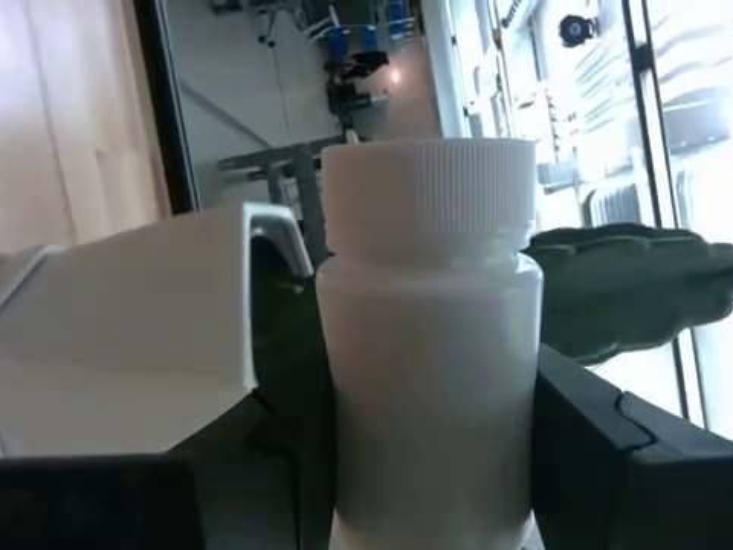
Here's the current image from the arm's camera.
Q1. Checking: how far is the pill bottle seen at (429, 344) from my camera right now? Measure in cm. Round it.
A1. Roughly 7cm.

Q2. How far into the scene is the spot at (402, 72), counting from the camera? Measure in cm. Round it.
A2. I'd say 442cm.

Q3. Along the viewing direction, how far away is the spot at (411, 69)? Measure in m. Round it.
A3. Around 4.40m.

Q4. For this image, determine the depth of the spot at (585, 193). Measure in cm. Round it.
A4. That's 376cm.

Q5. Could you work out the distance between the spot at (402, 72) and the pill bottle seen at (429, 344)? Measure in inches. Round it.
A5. That's roughly 186in.

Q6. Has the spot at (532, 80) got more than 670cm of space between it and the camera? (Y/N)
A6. N

